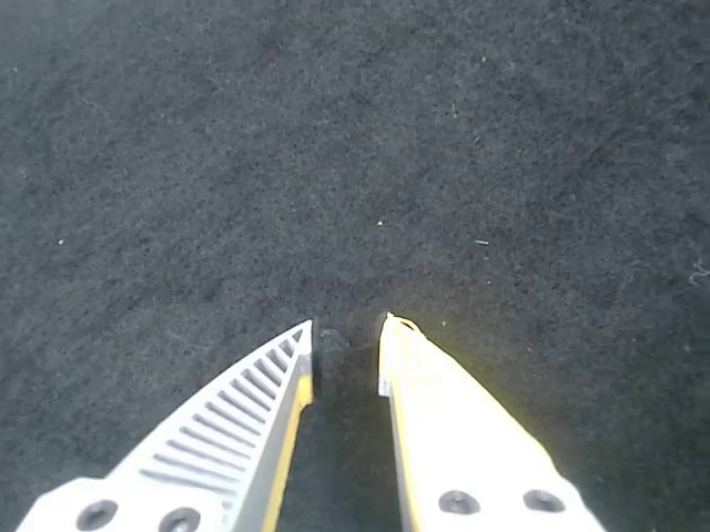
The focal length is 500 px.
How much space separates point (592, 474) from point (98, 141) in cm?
15.3

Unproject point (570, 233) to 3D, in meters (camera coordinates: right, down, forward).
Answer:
(0.057, -0.007, 0.126)

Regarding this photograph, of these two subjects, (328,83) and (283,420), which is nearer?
(283,420)

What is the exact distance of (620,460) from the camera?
0.117m

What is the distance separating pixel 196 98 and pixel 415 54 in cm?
6.2

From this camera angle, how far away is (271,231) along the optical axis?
0.133 m

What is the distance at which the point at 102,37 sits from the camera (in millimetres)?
147

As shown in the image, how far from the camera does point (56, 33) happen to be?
148mm

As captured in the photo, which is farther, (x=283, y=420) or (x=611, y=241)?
(x=611, y=241)

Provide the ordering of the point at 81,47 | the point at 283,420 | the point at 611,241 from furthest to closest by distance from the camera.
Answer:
the point at 81,47 → the point at 611,241 → the point at 283,420

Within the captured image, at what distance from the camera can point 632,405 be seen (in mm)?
119

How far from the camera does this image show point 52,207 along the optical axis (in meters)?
0.139

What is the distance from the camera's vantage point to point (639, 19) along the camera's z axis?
5.29 inches

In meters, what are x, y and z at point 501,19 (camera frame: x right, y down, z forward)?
(0.043, -0.065, 0.137)

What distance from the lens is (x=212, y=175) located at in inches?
5.38

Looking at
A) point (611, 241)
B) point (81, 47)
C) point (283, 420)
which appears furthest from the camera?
point (81, 47)

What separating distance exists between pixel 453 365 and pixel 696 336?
0.063 m

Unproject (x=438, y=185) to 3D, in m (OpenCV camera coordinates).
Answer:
(0.025, -0.019, 0.131)

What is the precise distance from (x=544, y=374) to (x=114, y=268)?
0.113 meters

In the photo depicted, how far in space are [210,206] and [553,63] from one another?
0.324ft

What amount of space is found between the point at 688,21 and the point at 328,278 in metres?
0.118

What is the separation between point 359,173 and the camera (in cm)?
13.3

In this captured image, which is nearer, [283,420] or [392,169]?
[283,420]
